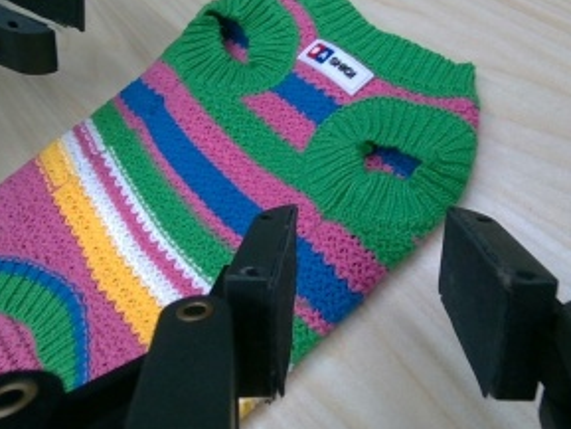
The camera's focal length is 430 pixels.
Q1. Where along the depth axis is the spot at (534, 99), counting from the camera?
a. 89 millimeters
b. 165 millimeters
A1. b. 165 millimeters

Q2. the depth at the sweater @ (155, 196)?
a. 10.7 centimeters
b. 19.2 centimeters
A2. b. 19.2 centimeters

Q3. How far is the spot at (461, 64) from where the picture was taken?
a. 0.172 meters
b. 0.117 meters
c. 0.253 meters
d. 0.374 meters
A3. a. 0.172 meters

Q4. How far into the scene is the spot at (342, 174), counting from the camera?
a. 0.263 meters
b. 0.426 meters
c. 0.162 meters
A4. c. 0.162 meters

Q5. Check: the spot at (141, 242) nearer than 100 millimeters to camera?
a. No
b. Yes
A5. a. No

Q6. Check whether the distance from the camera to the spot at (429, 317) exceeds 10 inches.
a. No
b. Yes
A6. a. No

